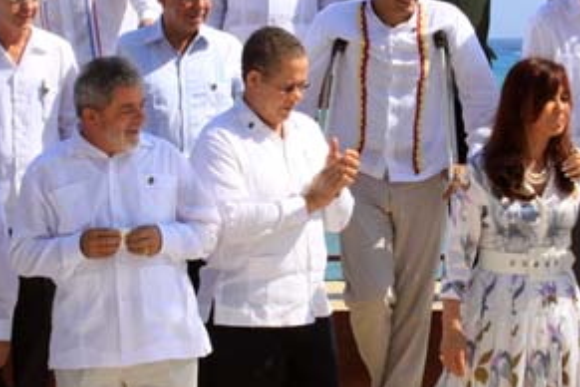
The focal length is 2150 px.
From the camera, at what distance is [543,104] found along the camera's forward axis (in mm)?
5750

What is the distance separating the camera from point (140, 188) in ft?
18.8

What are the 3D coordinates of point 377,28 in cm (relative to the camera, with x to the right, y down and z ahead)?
(27, -51, 670)

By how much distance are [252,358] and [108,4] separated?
5.94ft

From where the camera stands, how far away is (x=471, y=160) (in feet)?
19.4

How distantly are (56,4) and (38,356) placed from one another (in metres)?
1.30

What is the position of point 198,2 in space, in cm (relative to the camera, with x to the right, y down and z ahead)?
(-27, -57, 647)

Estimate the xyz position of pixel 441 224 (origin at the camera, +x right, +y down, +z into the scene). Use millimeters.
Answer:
(478, 97, 6777)

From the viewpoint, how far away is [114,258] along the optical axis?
5.69 meters

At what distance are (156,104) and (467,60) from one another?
0.98 m

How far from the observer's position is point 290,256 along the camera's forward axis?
19.4ft

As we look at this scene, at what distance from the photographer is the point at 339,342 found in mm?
7222

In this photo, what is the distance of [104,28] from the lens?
7.26 m

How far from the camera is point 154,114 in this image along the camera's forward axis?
21.5 ft

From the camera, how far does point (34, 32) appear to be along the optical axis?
6.56 metres

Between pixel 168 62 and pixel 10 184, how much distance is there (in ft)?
1.97

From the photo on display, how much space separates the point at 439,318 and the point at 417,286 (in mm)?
569

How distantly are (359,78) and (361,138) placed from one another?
0.61 ft
